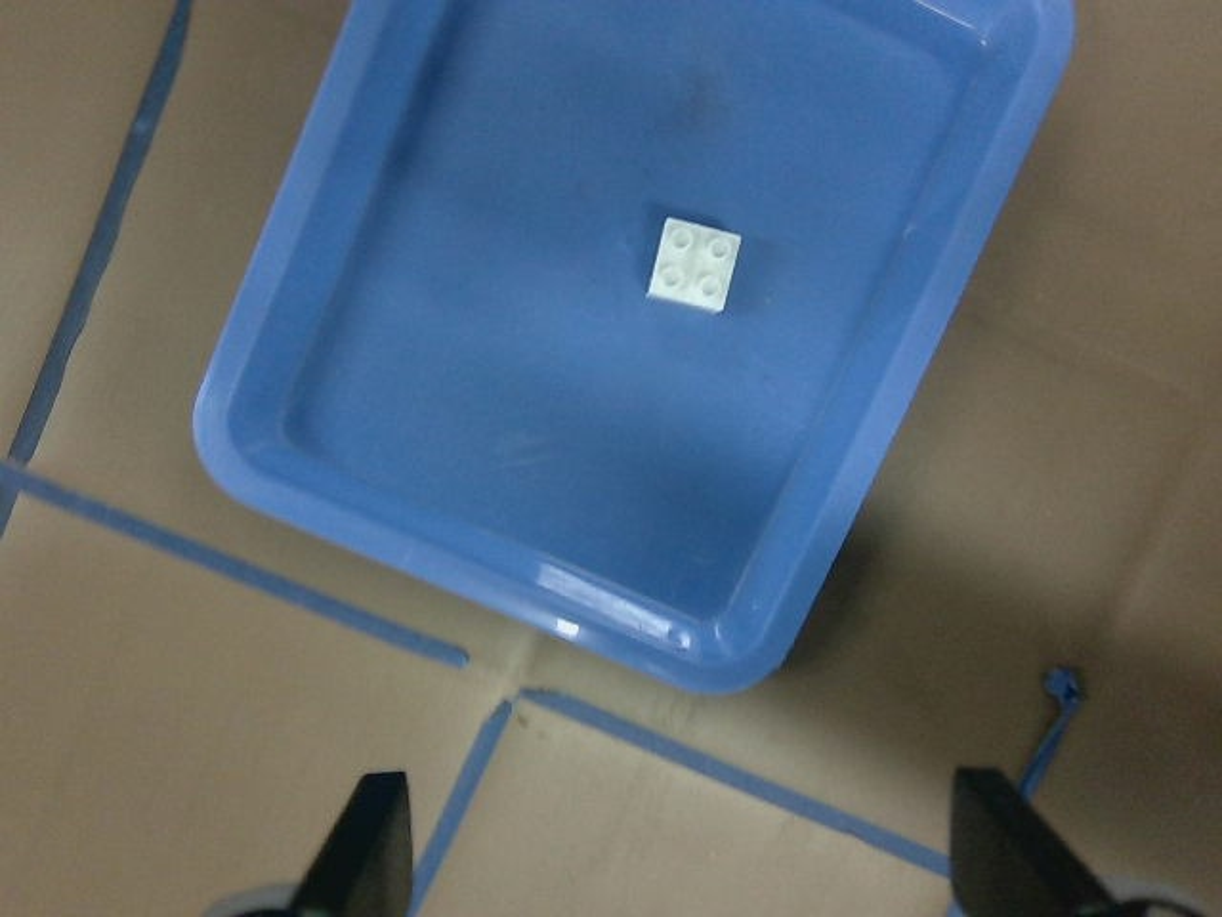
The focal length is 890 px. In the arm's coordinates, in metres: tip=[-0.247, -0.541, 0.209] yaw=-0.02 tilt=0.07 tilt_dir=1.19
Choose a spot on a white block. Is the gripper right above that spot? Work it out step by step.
White block: at (694, 266)
Spot straight below the gripper: (635, 563)
Error right in the picture ≈ 0.025 m
Error up in the picture ≈ 0.128 m
Picture right, in the arm's axes = (cos(yaw), sin(yaw)) = (cos(-0.02), sin(-0.02)) = (1.000, -0.020)
Picture up, in the arm's axes = (-sin(yaw), cos(yaw)) = (0.020, 1.000)
Move = error right * picture right + error up * picture up = 0.025 * (1.000, -0.020) + 0.128 * (0.020, 1.000) = (0.028, 0.128) m
Goal = tip + move = (-0.247, -0.541) + (0.028, 0.128) = (-0.219, -0.413) m
Distance to move = sqrt(0.028^2 + 0.128^2) = 0.131 m
Lined up (within 0.02 m)? 0.131 >= 0.02, so no
